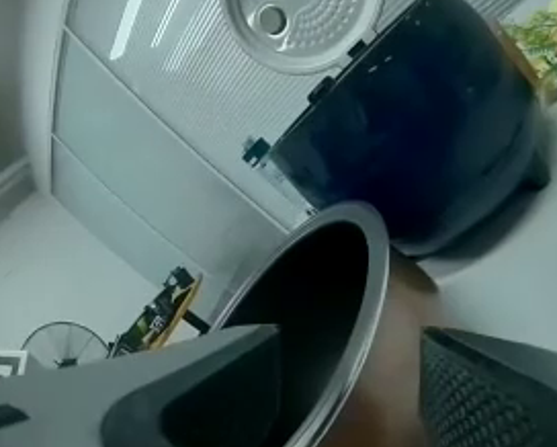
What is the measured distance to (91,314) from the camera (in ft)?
9.887

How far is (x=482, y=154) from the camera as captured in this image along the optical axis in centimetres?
20.6

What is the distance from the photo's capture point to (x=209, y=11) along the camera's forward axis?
1154 mm

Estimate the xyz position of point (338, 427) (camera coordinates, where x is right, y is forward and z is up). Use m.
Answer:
(0.021, 0.116, -0.084)

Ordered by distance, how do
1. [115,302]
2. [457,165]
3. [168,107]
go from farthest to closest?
[115,302] → [168,107] → [457,165]

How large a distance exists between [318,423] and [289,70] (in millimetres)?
479

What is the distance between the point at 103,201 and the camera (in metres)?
2.667

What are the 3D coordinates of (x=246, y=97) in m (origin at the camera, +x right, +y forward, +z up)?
(-0.162, 1.376, 0.578)

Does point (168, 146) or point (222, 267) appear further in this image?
point (222, 267)

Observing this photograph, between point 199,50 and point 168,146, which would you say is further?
point 168,146

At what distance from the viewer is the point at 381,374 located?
0.132m

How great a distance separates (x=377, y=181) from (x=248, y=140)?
52.9cm

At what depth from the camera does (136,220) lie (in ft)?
8.577

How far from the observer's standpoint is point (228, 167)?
1.740 m

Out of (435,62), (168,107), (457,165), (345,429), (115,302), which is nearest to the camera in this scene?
(345,429)

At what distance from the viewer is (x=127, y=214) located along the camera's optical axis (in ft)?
8.558

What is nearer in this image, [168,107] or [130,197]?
[168,107]

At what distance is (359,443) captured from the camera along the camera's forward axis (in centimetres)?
11.8

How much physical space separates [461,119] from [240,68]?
1.285 m

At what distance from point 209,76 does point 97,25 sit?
80.0cm

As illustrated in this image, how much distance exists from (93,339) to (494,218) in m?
3.322

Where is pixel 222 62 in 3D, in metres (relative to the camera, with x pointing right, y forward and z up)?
(-0.279, 1.304, 0.716)

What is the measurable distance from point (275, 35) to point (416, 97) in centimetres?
35.0
